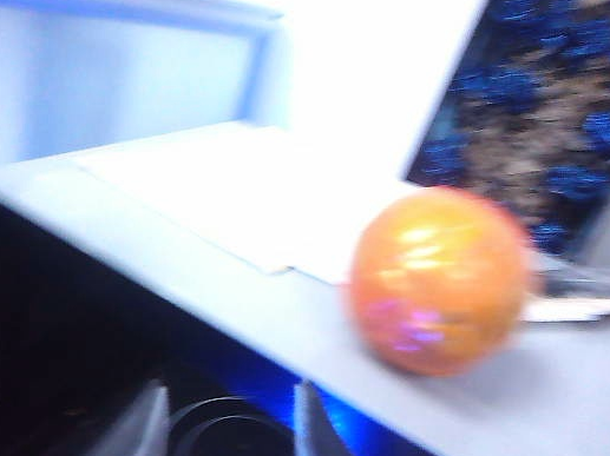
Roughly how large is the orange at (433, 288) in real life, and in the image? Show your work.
Real size ≈ 7.8 cm
Edges: (387, 363), (488, 201)
Size in the image = sqrt((488 - 387)^2 + (363 - 201)^2) = 191 px
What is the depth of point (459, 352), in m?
0.197
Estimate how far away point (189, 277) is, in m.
0.248
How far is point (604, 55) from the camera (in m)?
0.579
